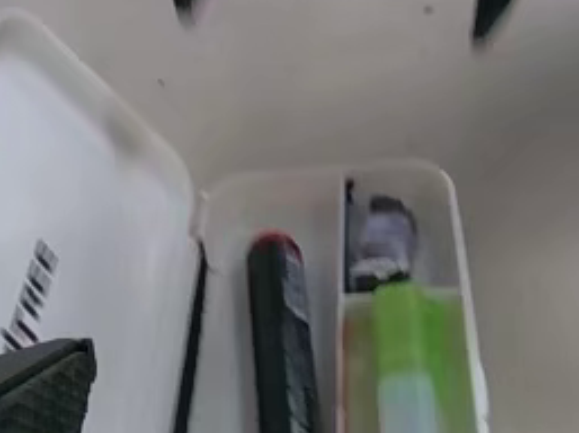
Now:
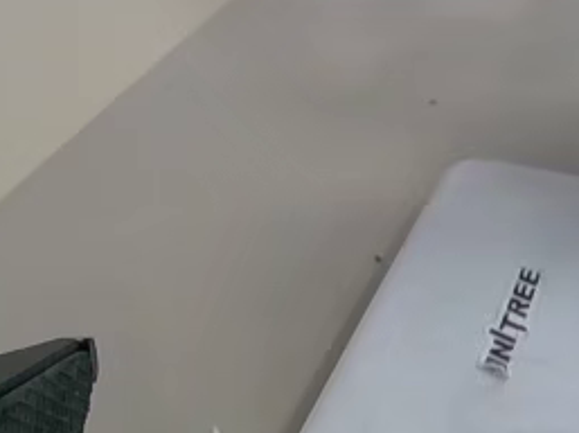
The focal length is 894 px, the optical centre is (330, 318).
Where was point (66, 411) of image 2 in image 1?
on the gripper
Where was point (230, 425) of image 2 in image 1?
out of view
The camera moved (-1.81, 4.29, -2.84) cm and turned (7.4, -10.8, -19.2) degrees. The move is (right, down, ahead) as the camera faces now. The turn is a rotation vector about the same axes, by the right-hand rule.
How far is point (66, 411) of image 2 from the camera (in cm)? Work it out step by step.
Same point in image 1: it moves with the camera, so can't triangulate
Depth ≈ 9.3 cm
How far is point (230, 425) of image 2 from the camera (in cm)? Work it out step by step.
Same point in image 1: out of view, so can't triangulate
Depth ≈ 25.8 cm
